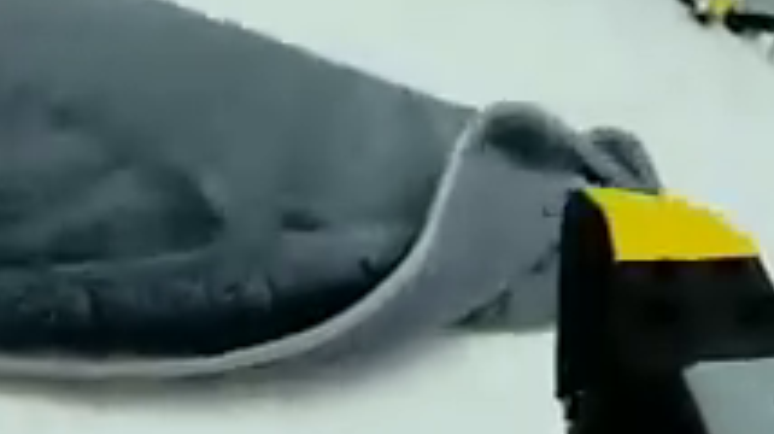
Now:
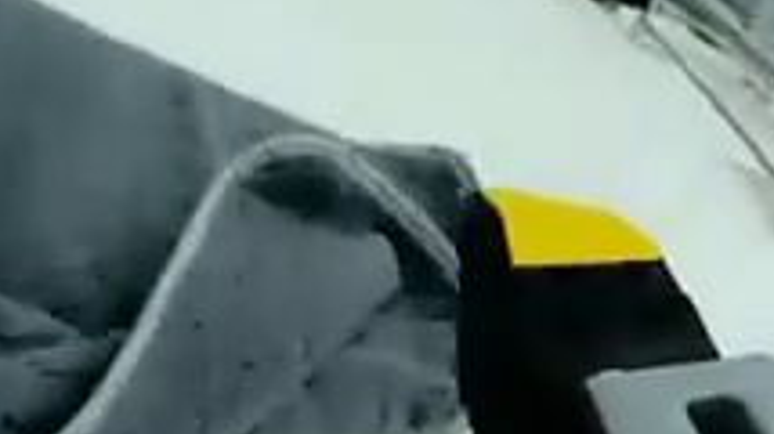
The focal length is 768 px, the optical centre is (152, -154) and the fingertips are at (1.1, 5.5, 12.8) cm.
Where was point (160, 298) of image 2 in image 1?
[439, 205]
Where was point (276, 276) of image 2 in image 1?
[510, 193]
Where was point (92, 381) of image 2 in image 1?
[401, 253]
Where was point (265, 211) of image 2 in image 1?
[497, 155]
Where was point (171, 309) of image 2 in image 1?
[447, 212]
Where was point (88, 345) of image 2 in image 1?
[393, 231]
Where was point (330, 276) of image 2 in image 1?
[546, 199]
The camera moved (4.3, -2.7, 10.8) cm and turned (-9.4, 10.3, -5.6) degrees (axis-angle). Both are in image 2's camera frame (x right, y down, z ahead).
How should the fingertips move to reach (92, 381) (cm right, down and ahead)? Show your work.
Match in image 1: (401, 253)
Lens distortion: too large to triangulate
Estimated depth: about 15.3 cm
Right of the camera: about -1.5 cm
Down from the camera: about 13.0 cm
From the fingertips = (right, down, depth) - fingertips = (-1.5, 13.0, 15.3) - (1.1, 5.5, 12.8) = (-2.6, 7.5, 2.5) cm
Is that point where the fingertips would close? no
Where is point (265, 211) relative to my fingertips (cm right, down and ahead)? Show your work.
Match in image 1: (497, 155)
Lens distortion: too large to triangulate
Estimated depth: about 23.6 cm
Right of the camera: about 3.8 cm
Down from the camera: about 12.3 cm
From the fingertips = (right, down, depth) - fingertips = (3.8, 12.3, 23.6) - (1.1, 5.5, 12.8) = (2.7, 6.8, 10.8) cm
Is that point where the fingertips would close? no
